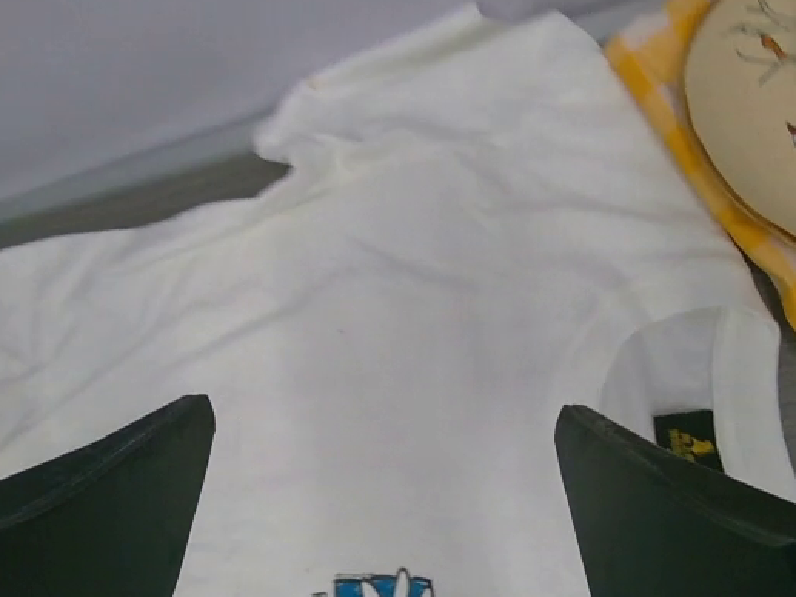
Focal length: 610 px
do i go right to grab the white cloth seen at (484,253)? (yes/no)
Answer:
yes
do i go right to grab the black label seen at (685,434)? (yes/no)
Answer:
yes
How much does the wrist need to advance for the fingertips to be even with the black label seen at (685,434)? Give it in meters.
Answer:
0.091 m
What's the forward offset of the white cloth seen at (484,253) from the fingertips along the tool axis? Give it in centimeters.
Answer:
20.7 cm
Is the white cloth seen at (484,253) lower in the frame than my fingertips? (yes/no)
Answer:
no
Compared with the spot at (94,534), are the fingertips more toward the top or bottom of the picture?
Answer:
top
